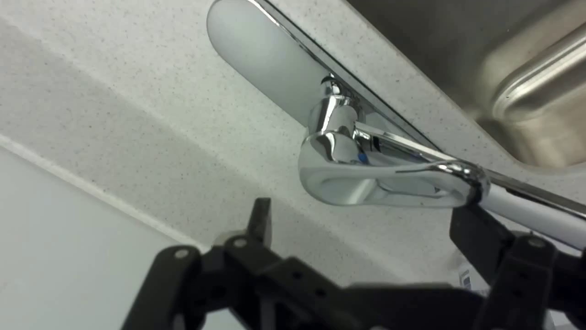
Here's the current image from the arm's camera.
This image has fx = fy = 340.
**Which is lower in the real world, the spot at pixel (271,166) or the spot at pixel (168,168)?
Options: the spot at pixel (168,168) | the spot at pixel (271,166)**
the spot at pixel (271,166)

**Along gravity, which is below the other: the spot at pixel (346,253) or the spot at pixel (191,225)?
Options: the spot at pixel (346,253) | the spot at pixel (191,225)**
the spot at pixel (346,253)

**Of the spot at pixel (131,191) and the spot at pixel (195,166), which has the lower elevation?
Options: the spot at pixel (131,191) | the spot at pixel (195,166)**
the spot at pixel (195,166)

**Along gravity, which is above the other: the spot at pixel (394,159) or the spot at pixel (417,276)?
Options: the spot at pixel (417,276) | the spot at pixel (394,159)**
the spot at pixel (394,159)

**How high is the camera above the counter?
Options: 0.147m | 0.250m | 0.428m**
0.250m

